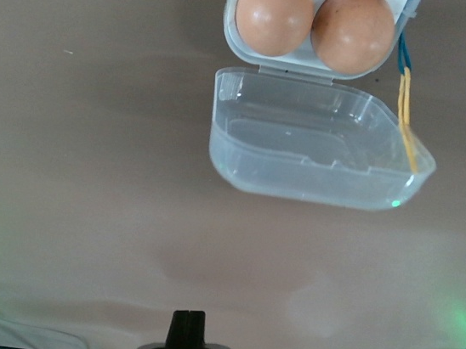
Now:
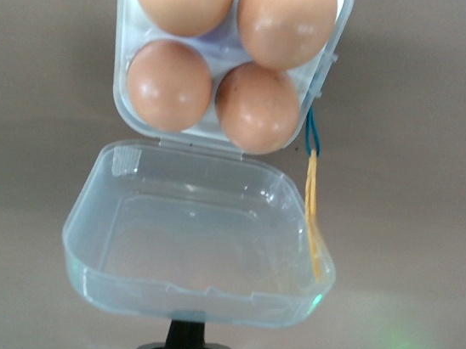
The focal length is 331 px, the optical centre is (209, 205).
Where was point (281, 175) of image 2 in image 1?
[370, 97]
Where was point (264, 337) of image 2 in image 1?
[325, 276]
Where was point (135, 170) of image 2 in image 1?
[238, 95]
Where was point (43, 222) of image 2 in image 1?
[138, 158]
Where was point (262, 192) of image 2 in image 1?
[351, 114]
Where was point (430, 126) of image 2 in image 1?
out of view
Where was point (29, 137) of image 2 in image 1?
[135, 75]
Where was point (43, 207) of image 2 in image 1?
[140, 143]
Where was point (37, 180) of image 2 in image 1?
[138, 117]
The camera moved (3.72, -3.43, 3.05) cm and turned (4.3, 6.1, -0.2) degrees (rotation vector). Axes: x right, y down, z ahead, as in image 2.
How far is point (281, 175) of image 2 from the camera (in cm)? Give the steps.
Match in image 1: (370, 97)
Lens distortion: small
Corrected for the turn = (370, 97) rotated by (-4.3, -6.1, 0.2) degrees = (326, 128)
Parallax in y = 128 - 175 = -47 px
Pixels from centre = 128 - 205 = -77 px
Depth = (focal length · move down - pixels from centre · move ahead) / parallax = (331 · (-3.43) - (-77) · 3.05) / (-47) = (-1135.33 - (-234.85)) / (-47) = -900.48 / (-47) = 19.2 cm
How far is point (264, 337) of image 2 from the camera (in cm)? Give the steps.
Match in image 1: (325, 276)
Lens distortion: small
Corrected for the turn = (325, 276) rotated by (-4.3, -6.1, 0.2) degrees = (288, 300)
Parallax in y = 300 - 337 = -37 px
Pixels from centre = 300 - 205 = 95 px
Depth = (focal length · move down - pixels from centre · move ahead) / parallax = (331 · (-3.43) - 95 · 3.05) / (-37) = (-1135.33 - 289.75) / (-37) = -1425.08 / (-37) = 38.5 cm
